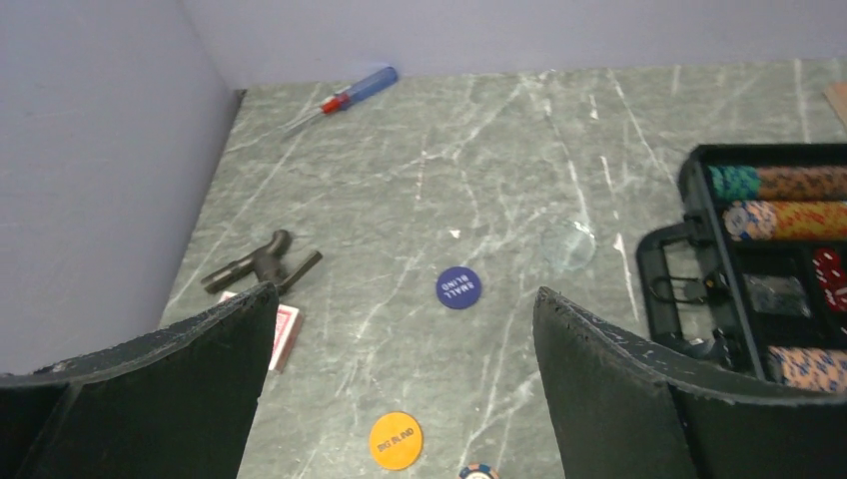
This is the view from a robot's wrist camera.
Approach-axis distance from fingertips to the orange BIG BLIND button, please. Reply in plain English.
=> Along where the gripper points, the separation between its tips and the orange BIG BLIND button is 3.2 centimetres.
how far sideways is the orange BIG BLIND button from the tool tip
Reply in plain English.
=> Centering the tool tip on the orange BIG BLIND button calls for a sideways translation of 1.8 centimetres left.
